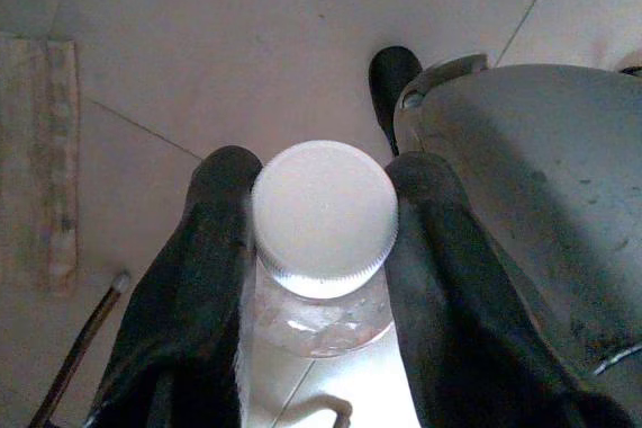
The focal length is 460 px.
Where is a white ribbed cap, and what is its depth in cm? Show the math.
Location: (323, 197)
Edges: (320, 141), (330, 298)
Size in the image = √((330 - 320)² + (298 - 141)²) = 157 px
Real size ≈ 3.0 cm
Depth = focal length · real size / size in the image = 460 · 3.0 / 157 = 8.8 cm
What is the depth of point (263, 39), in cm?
62.5
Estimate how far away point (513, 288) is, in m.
0.06
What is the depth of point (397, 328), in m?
0.09
